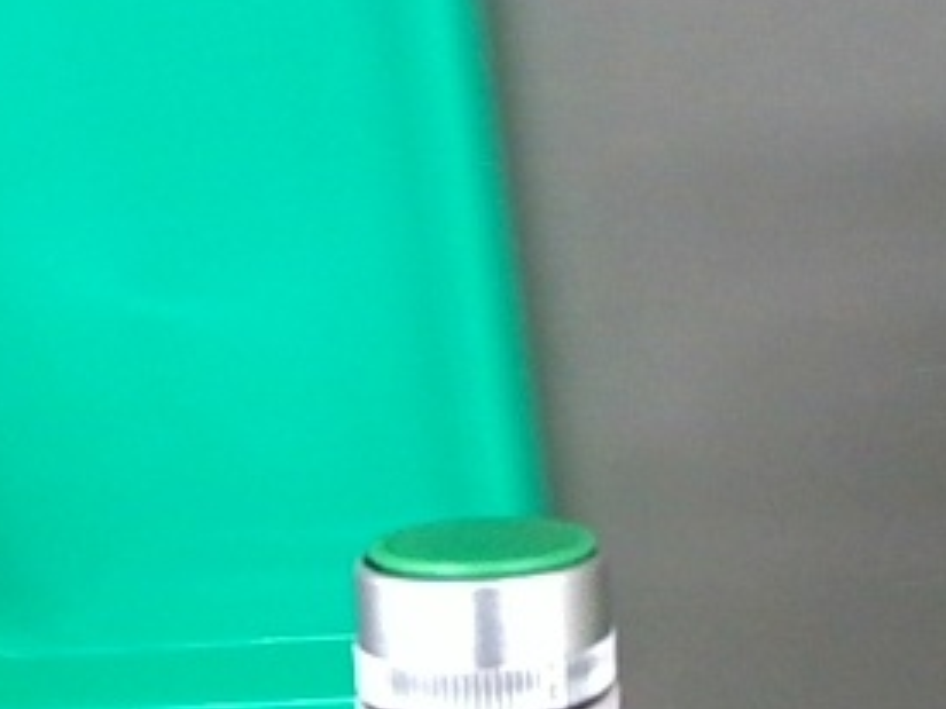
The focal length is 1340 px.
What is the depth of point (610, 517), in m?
0.502
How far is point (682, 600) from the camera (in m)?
0.516
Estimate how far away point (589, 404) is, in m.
0.481
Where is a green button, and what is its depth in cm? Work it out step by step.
Position in the image: (455, 552)
Edges: (369, 550), (593, 550)
Apparent span = 593 - 369 = 224 px
Real span: about 2.5 cm
Depth = focal length * real span / apparent span = 1340 * 2.5 / 224 = 15.0 cm
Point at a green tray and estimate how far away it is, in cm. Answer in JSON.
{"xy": [67, 87], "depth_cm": 44.2}
